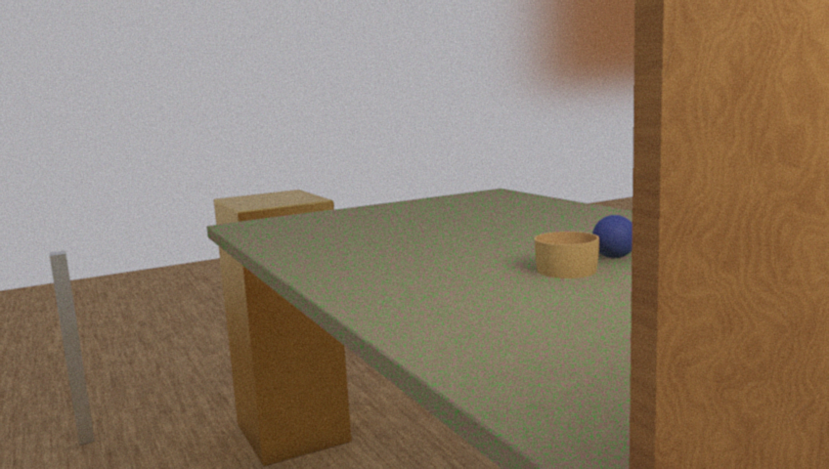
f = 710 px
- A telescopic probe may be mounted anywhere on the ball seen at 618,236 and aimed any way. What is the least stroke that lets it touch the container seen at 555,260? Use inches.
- ~1.2 inches
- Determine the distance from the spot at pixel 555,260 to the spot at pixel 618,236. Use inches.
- ~5.2 inches
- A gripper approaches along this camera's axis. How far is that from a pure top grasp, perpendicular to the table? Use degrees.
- ~78 deg
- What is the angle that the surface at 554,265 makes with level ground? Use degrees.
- ~85 deg
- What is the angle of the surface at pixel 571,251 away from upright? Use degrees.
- ~1 deg
